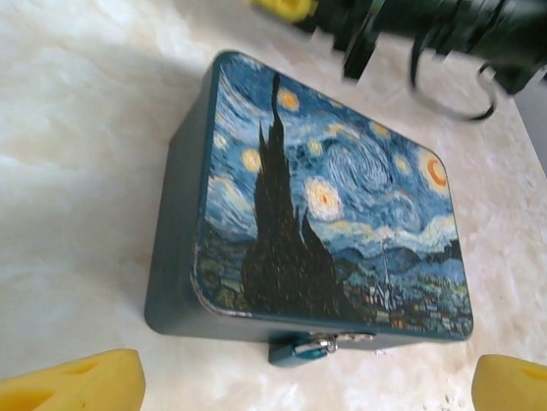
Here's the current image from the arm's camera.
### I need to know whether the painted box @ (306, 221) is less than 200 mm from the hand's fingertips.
Yes.

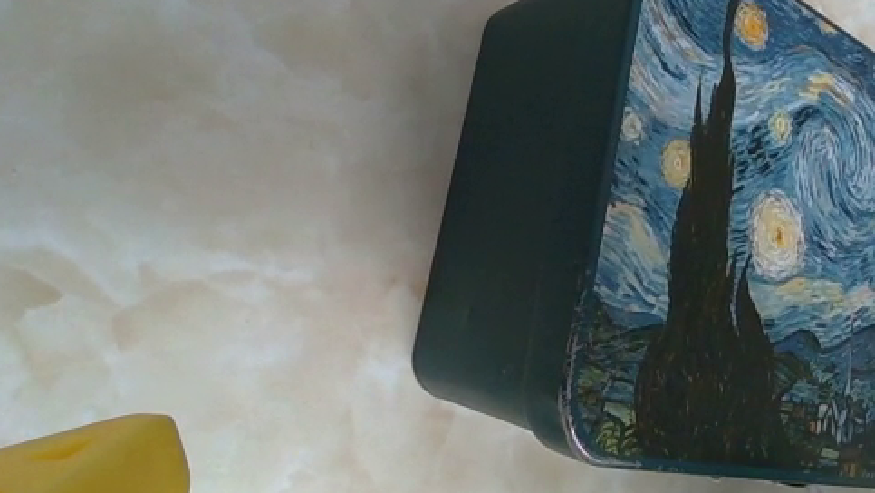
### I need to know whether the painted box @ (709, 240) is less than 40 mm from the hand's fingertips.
No.

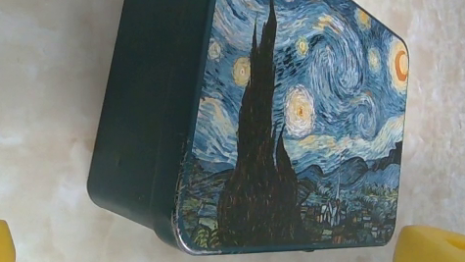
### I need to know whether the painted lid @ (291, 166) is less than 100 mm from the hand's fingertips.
Yes.

